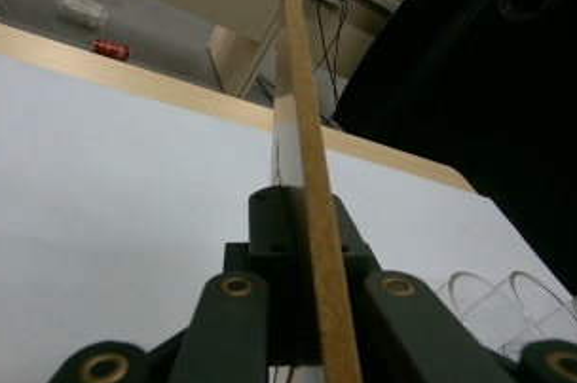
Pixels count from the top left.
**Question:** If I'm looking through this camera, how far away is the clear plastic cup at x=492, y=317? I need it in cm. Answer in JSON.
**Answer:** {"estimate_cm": 27.0}

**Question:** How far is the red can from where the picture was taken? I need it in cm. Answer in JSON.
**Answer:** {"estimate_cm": 169.5}

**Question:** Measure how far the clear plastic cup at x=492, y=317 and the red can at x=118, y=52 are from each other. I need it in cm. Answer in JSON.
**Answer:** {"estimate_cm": 173.2}

